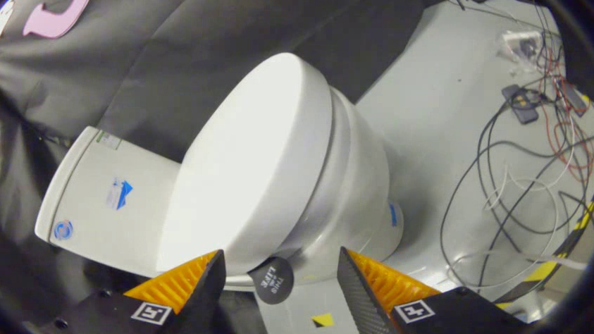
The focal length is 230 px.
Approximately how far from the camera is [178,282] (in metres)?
0.091

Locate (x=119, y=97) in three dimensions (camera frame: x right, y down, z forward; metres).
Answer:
(-0.546, -0.249, 0.528)

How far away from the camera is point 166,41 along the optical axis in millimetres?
470

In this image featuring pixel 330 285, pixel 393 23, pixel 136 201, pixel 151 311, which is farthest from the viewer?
pixel 393 23

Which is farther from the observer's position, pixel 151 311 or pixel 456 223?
pixel 456 223

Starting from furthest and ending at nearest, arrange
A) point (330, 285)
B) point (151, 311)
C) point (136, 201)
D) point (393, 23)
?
point (393, 23) > point (330, 285) > point (136, 201) > point (151, 311)

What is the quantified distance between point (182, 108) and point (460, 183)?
2.661 feet

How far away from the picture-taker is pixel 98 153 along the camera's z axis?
0.393 meters

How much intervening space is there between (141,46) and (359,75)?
2.329 ft

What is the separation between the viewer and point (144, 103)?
577 mm

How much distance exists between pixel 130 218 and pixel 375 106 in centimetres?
82.4

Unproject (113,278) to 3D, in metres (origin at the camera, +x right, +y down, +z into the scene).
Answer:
(-0.484, 0.345, 0.396)

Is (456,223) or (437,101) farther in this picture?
(437,101)

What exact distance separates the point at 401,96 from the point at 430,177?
1.139ft

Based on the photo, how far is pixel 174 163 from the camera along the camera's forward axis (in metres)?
0.542

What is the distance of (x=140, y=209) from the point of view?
41.4 cm

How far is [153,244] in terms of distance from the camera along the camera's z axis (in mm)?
392

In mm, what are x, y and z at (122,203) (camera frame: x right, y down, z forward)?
(-374, 91, 391)

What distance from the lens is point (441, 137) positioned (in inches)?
21.34

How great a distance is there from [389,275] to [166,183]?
52.7cm

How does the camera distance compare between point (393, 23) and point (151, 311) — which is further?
point (393, 23)

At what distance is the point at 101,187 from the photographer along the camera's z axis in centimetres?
36.8

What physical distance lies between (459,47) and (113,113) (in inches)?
48.20
